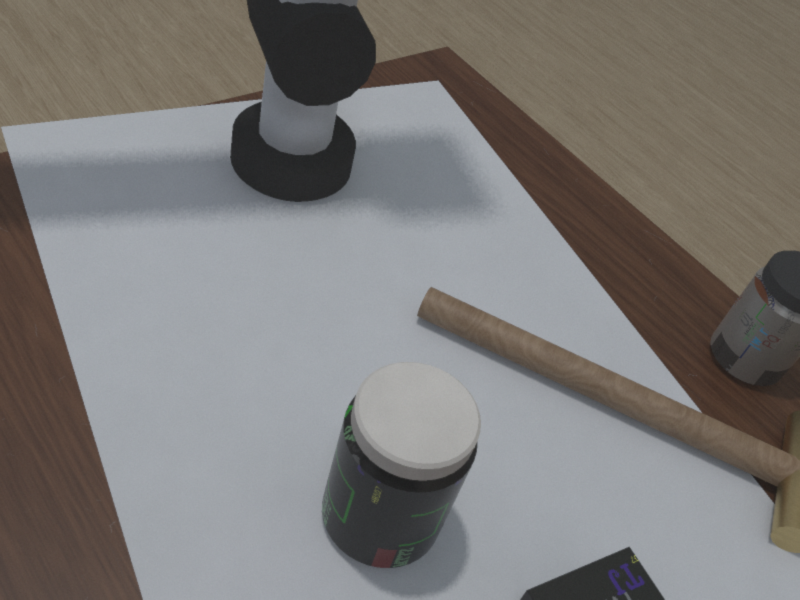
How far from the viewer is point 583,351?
0.677 meters

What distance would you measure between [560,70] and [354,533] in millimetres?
2182

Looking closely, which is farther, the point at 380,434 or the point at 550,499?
the point at 550,499

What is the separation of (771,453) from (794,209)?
1824 mm

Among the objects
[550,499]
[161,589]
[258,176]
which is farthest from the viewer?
[258,176]

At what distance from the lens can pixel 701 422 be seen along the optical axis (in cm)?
61.8

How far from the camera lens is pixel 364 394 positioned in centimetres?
46.4

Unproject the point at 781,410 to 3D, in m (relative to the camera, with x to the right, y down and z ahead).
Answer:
(0.297, 0.086, 0.678)

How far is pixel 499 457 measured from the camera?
1.946 ft

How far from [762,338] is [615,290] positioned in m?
0.127

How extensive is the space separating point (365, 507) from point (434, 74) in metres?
0.556

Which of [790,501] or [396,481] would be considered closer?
[396,481]

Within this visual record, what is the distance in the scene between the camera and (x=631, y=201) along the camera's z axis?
6.951ft

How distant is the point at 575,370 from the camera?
24.81 inches

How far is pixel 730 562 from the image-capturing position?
1.882ft

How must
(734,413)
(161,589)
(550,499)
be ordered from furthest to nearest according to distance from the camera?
(734,413)
(550,499)
(161,589)

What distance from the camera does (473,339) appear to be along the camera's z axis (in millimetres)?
647

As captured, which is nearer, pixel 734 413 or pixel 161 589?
pixel 161 589

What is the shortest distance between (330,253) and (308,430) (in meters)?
0.170

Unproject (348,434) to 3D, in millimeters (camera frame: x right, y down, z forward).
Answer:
(-28, 72, 467)

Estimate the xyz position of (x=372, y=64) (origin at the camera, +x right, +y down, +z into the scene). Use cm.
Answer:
(-2.1, -17.7, 65.4)

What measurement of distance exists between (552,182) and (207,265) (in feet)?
1.119

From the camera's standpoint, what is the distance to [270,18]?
630 millimetres
